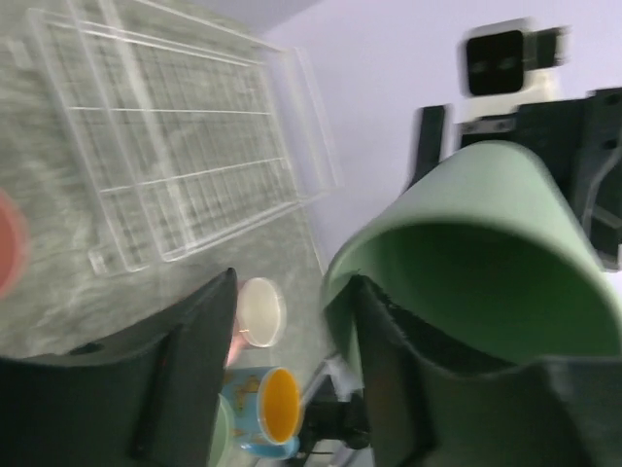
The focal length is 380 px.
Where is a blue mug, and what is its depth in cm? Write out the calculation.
Position in the image: (251, 384)
Opposite edges: (261, 367), (261, 448)
Size in pixels = 448 - 367 = 81 px
Real size: about 8.9 cm
Depth = focal length * real size / size in pixels = 380 * 8.9 / 81 = 41.8 cm
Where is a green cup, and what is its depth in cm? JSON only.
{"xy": [482, 250], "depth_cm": 19.0}
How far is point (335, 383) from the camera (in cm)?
79.7
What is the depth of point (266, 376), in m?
0.435
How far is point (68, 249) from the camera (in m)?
0.382
